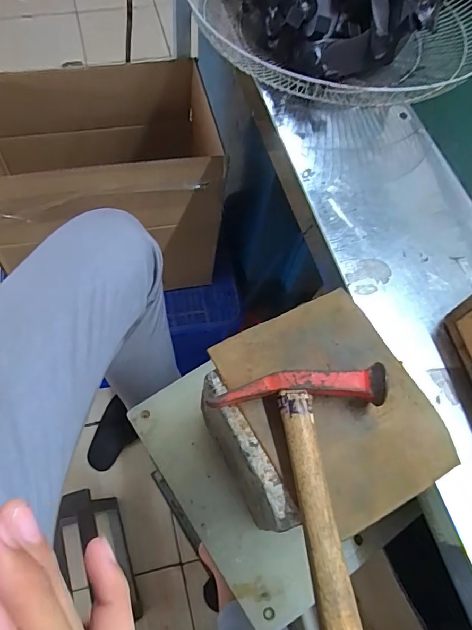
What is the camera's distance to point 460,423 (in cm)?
41.9

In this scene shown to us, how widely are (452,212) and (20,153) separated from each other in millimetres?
855

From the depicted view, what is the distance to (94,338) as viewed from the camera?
0.414 m

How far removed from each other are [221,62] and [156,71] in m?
0.130

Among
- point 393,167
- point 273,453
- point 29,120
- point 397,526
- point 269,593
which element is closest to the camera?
point 273,453

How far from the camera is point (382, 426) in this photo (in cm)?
36.9

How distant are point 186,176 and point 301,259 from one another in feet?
1.083

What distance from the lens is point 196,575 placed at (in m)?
0.979

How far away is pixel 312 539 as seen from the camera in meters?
0.307

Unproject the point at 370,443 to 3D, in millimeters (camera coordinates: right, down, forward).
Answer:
(113, 110, 362)

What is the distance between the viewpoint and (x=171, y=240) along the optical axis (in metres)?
0.837

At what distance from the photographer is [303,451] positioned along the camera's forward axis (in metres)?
0.328

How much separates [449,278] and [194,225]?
1.535 feet

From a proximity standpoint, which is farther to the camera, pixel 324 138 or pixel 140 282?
pixel 324 138

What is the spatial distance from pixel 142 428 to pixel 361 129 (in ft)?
1.593

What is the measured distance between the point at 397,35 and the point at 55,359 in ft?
1.961

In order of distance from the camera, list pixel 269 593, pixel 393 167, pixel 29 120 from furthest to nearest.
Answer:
pixel 29 120 → pixel 393 167 → pixel 269 593

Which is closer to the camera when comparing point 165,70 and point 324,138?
point 324,138

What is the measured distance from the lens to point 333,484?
33.9cm

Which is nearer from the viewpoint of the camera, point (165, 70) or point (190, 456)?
point (190, 456)

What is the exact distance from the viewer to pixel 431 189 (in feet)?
1.804

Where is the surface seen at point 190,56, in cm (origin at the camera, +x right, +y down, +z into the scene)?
(-9.3, -50.2, 84.3)

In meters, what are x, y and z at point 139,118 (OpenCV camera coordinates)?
(-0.220, -0.436, 0.939)
